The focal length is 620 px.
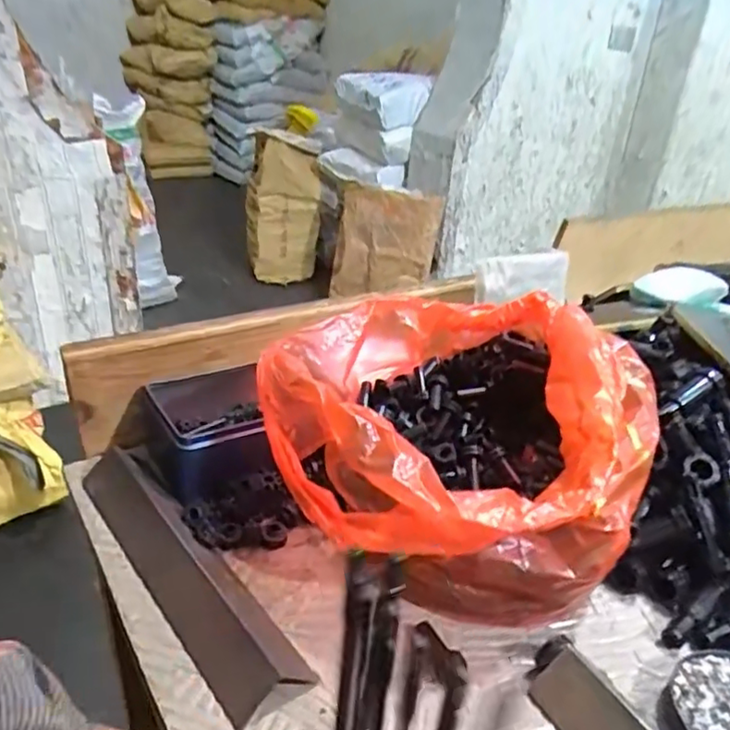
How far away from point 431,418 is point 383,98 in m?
2.515

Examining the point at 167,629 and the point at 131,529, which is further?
the point at 131,529

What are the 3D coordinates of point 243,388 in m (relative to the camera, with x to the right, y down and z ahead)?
(-0.110, 0.021, 0.558)

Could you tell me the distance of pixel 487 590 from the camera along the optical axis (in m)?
0.378

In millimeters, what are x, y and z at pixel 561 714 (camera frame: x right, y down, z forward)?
(107, 191, 337)

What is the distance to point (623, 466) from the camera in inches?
15.32

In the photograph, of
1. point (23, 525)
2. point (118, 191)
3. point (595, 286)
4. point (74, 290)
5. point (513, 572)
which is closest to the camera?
point (513, 572)

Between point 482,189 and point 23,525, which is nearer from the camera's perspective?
point 23,525

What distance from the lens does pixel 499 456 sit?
1.655ft

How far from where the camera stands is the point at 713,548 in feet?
1.378

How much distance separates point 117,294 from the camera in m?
2.293

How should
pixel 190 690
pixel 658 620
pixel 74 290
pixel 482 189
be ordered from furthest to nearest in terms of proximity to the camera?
pixel 482 189, pixel 74 290, pixel 658 620, pixel 190 690

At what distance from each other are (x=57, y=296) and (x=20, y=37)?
0.858m

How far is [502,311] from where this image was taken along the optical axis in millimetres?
541

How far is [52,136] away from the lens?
6.303 ft

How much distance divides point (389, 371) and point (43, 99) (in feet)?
6.000

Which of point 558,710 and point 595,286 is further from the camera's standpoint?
point 595,286

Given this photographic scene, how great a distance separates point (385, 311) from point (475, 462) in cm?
14.3

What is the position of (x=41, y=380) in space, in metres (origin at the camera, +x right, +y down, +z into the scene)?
(-0.823, 0.039, 1.570)

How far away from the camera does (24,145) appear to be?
1.836m

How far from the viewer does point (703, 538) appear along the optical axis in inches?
16.60

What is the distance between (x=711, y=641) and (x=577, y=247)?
1.532 feet

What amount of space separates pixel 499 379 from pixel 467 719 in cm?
28.5
